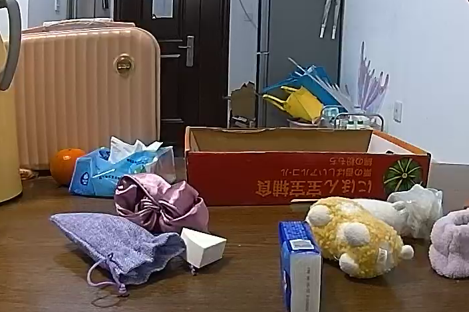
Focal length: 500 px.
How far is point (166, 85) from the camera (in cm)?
490.7
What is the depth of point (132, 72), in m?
0.74
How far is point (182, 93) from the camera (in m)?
4.95
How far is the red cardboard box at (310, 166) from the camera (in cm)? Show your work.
True size: about 32.7 cm
Opposite edges: (186, 166), (429, 166)
Size in the image = 429 - 186 = 243 px
Distance = focal length * true size / size in the image = 500 * 32.7 / 243 = 67.3 cm
